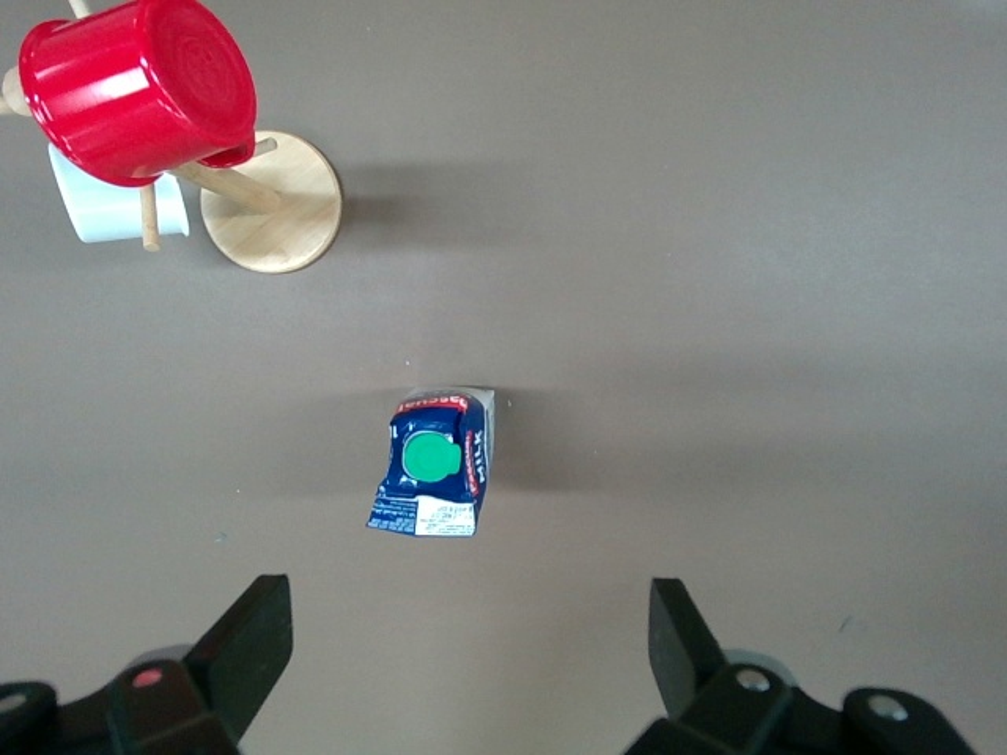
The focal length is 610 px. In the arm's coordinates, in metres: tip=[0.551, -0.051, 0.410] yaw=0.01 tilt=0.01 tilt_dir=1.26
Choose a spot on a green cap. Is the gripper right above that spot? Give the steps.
Green cap: at (431, 456)
Where the gripper would land: (497, 415)
Error right in the picture ≈ -0.037 m
Error up in the picture ≈ -0.001 m
Picture right, in the arm's axes = (cos(yaw), sin(yaw)) = (cos(0.01), sin(0.01)) = (1.000, 0.010)
Picture up, in the arm's axes = (-sin(yaw), cos(yaw)) = (-0.010, 1.000)
Move = error right × picture right + error up × picture up = -0.037 × (1.000, 0.010) + (-0.001) × (-0.010, 1.000) = (-0.037, -0.001) m
Goal = tip + move = (0.551, -0.051) + (-0.037, -0.001) = (0.514, -0.052) m
Length of the move = √((-0.037)² + (-0.001)²) = 0.037 m
Lined up (within 0.02 m)? 0.037 ≥ 0.02, so no
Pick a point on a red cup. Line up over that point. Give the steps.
Red cup: at (137, 87)
Where the gripper would land: (497, 415)
Error right in the picture ≈ -0.141 m
Error up in the picture ≈ 0.181 m
Picture right, in the arm's axes = (cos(yaw), sin(yaw)) = (cos(0.01), sin(0.01)) = (1.000, 0.010)
Picture up, in the arm's axes = (-sin(yaw), cos(yaw)) = (-0.010, 1.000)
Move = error right × picture right + error up × picture up = -0.141 × (1.000, 0.010) + 0.181 × (-0.010, 1.000) = (-0.143, 0.180) m
Goal = tip + move = (0.551, -0.051) + (-0.143, 0.180) = (0.408, 0.129) m
Length of the move = √((-0.143)² + 0.180²) = 0.230 m
Lined up before the move (within 0.02 m)? 0.230 ≥ 0.02, so no
